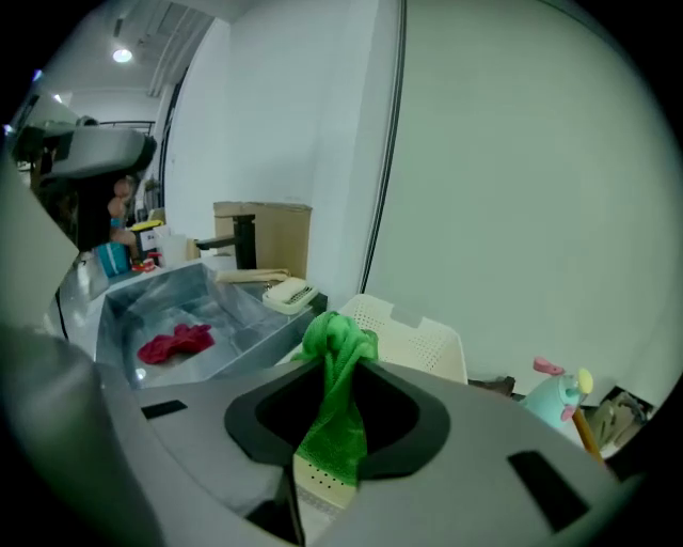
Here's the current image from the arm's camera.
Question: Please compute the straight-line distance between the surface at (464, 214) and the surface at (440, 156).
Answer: roughly 187 millimetres

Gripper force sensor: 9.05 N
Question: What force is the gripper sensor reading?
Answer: 9.05 N

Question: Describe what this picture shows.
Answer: A gripper holds a cloth over a pale perforated basket, next to a sink with a faucet and a cardboard box behind it.

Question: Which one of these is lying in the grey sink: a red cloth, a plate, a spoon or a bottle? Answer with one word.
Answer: Cloth

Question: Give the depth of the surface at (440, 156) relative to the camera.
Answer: roughly 366 millimetres

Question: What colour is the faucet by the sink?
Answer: The faucet is black.

